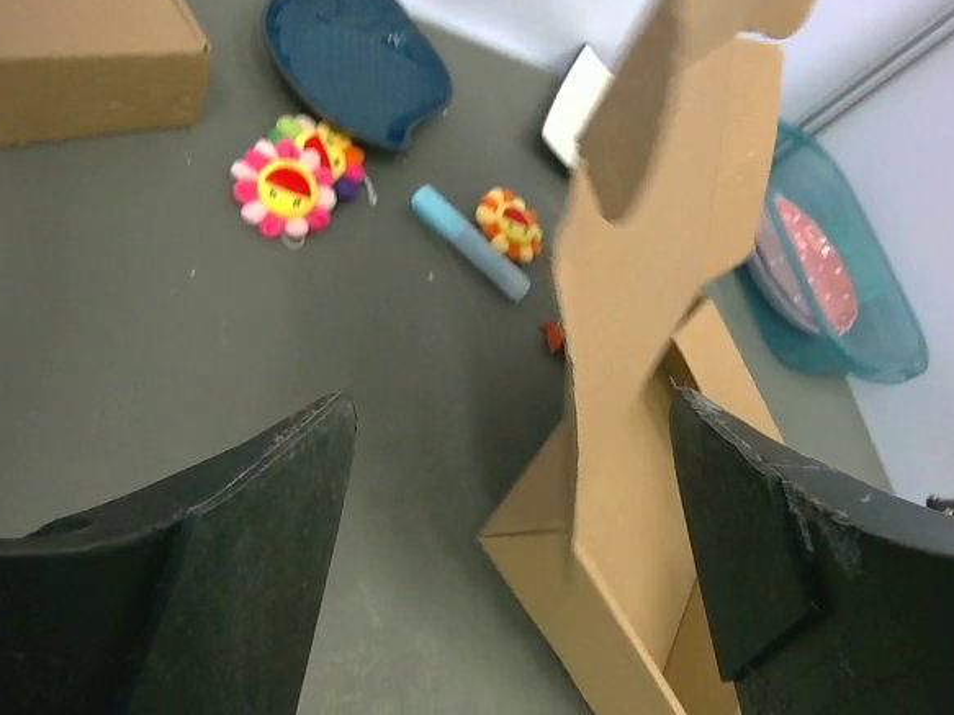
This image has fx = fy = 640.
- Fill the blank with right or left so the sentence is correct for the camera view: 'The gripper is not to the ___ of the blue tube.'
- left
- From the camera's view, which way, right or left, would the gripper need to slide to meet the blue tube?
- left
